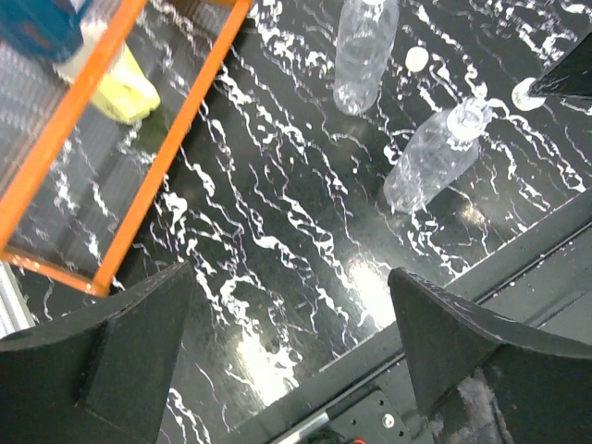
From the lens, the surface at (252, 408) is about 44 cm away.
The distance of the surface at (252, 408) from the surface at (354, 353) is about 14 cm.
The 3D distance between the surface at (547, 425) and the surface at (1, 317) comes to 61 cm.
